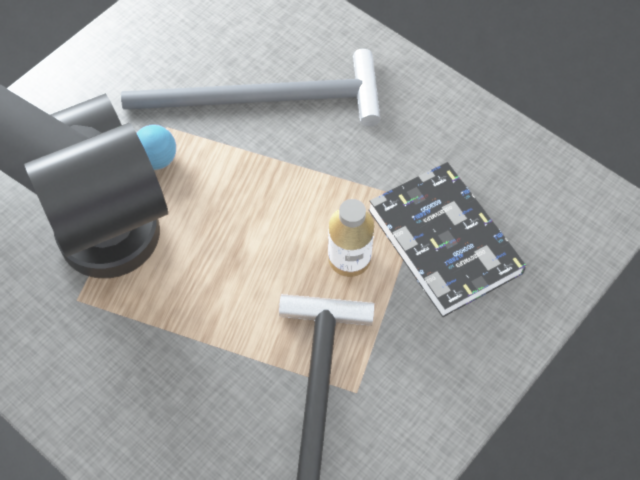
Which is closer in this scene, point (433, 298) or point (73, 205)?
point (73, 205)

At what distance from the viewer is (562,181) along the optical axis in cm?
122.4

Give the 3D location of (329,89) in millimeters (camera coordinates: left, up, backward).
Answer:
(-13, 200, -1266)

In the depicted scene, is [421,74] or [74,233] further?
[421,74]

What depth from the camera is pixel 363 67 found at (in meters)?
1.280

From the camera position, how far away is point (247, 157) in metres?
1.241

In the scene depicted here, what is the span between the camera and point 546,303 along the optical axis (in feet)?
3.742

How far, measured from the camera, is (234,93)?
49.68 inches

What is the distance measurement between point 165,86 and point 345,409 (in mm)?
517

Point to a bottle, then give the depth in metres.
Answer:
(350, 239), 1.083 metres

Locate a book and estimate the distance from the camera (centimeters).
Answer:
[446, 238], 115.6 centimeters

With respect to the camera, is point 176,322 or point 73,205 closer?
point 73,205

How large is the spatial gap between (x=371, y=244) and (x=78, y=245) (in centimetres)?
37.3

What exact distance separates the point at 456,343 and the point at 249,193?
1.063 feet

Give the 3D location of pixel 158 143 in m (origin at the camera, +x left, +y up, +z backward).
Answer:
(0.202, 0.120, -1.187)

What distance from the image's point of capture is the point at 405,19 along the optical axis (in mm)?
2459

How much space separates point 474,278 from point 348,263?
15.1 centimetres

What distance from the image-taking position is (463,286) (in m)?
1.125

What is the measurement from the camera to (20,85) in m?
1.298
